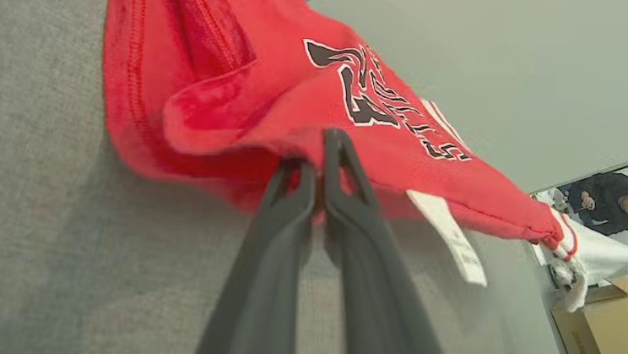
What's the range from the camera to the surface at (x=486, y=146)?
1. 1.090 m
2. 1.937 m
1
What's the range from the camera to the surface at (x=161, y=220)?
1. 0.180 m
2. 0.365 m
1
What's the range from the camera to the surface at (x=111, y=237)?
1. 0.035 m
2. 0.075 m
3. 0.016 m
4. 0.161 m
4
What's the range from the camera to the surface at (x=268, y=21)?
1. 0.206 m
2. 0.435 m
1
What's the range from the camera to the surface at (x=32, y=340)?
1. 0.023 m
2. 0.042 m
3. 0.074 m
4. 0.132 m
4
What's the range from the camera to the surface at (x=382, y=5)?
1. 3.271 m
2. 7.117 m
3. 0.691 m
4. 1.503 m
3
